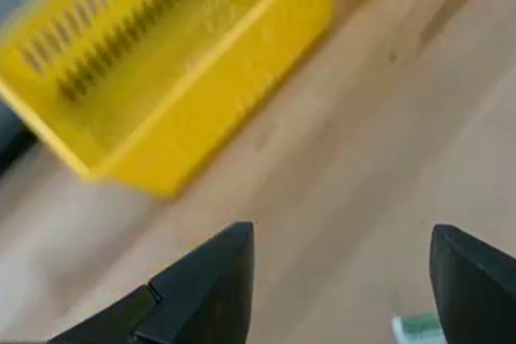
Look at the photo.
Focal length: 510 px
remaining stroke from the jaw tips to the yellow plastic bin at pixel 134,63 (m): 0.189
TCP lateral offset to the yellow plastic bin at pixel 134,63 (m; use signs: + is right): -0.103
